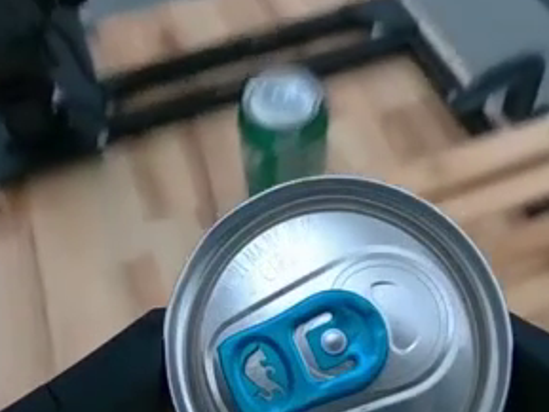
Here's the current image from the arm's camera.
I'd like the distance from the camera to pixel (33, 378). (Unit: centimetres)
The camera is 44.9 cm from pixel (33, 378).
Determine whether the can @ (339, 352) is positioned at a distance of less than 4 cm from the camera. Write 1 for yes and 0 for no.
0
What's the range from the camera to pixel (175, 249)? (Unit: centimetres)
I'd estimate 50.6 cm.
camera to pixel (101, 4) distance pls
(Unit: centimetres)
Looks like 208.0 cm.
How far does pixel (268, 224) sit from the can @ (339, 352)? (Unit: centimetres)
I'd say 2.2 cm.
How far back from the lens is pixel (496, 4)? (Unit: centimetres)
Maybe 199.8 cm.
